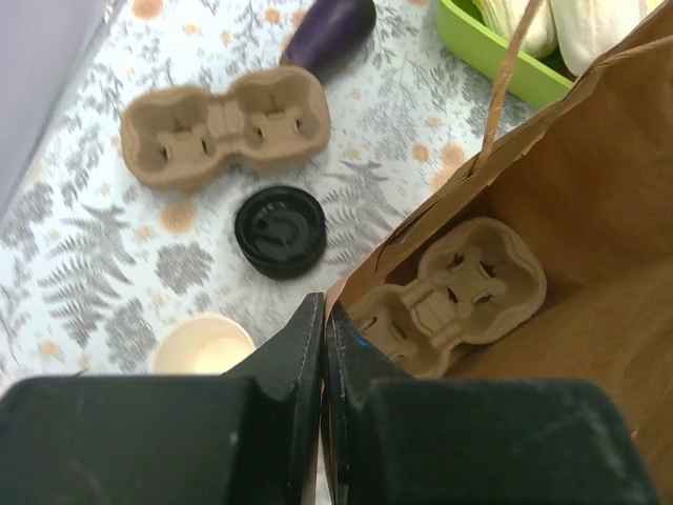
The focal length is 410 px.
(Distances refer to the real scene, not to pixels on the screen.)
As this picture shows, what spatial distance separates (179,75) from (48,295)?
299 mm

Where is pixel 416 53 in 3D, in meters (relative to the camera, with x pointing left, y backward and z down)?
(-0.114, -0.525, -0.260)

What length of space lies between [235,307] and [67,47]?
38.5 centimetres

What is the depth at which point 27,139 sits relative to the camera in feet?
1.575

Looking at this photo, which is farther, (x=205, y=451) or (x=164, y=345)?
(x=164, y=345)

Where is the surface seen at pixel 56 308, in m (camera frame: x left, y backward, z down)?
(0.292, -0.439, 0.056)

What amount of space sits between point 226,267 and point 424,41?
38.1cm

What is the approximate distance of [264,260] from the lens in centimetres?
39.5

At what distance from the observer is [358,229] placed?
468 mm

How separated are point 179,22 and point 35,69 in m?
0.178

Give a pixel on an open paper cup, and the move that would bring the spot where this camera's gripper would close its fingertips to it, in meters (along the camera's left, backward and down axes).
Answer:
(205, 344), offset (0.099, -0.187, 0.054)

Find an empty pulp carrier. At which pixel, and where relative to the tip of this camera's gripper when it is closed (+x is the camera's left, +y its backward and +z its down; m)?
[222,125], offset (0.108, -0.275, -0.152)

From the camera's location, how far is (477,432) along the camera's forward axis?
31 mm

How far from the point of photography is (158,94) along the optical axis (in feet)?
1.411

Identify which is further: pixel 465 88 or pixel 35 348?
pixel 465 88

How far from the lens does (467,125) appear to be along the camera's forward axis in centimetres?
50.3

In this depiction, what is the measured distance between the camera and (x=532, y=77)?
1.476ft

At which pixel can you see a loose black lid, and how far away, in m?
(280,228), 0.420 m

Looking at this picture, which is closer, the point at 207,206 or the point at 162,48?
the point at 207,206

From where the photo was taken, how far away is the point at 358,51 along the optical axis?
49.4 cm
